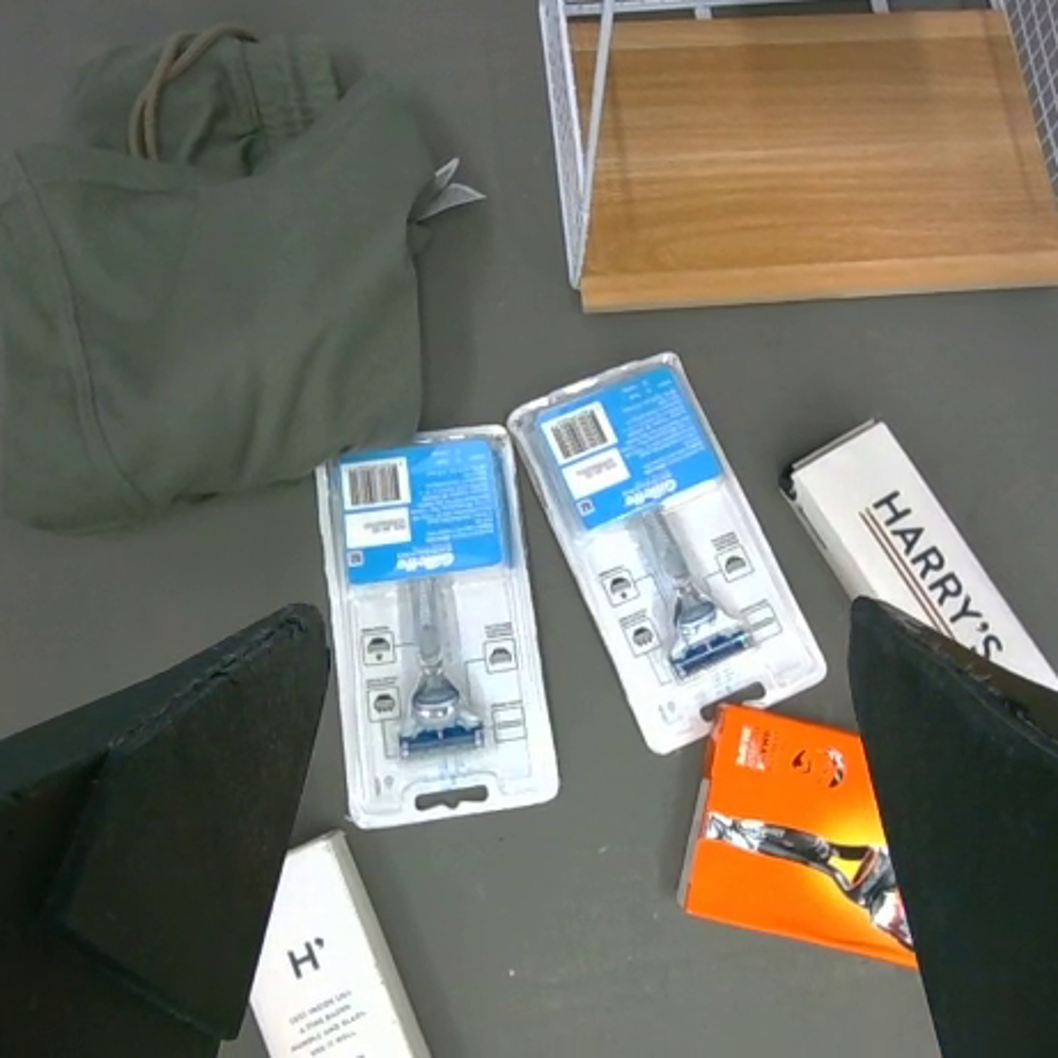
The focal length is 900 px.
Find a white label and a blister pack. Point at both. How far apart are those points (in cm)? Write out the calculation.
White label: pixel (600, 471), depth ≈ 47.0 cm
Blister pack: pixel (701, 627), depth ≈ 46.4 cm
Gap in the image plane ≈ 9.6 cm
Depth gap = 47.0 − 46.4 = 0.6 cm
Straight-line distance = √(gap in the image plane² + depth gap²) = √(9.6² + 0.6²) = 9.6 cm
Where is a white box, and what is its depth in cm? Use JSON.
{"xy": [891, 542], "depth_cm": 45.5}
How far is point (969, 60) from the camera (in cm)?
55.4
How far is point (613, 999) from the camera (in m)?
0.429
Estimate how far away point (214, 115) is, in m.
0.484
